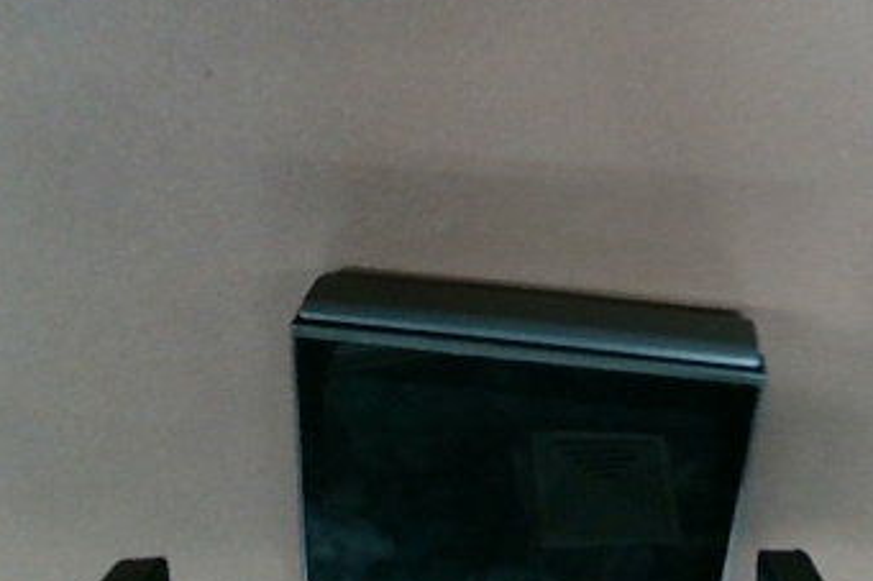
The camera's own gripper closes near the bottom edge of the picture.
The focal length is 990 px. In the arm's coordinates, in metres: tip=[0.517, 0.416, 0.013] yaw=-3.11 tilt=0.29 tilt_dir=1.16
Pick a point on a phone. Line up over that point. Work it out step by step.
Phone: at (526, 505)
Going straight down, the gripper lands at: (465, 571)
Gap right in the picture ≈ 0.011 m
Gap up in the picture ≈ 0.016 m
Picture right, in the arm's axes = (cos(yaw), sin(yaw)) = (cos(-3.11), sin(-3.11)) = (-1.000, -0.032)
Picture up, in the arm's axes = (-sin(yaw), cos(yaw)) = (0.032, -1.000)
Move = gap right * picture right + gap up * picture up = 0.011 * (-1.000, -0.032) + 0.016 * (0.032, -1.000) = (-0.010, -0.016) m
New position = tip + move = (0.517, 0.416) + (-0.010, -0.016) = (0.507, 0.400) m
Distance to move = sqrt((-0.010)^2 + (-0.016)^2) = 0.019 m
Lined up already (within 0.02 m)? 0.019 < 0.02, so yes
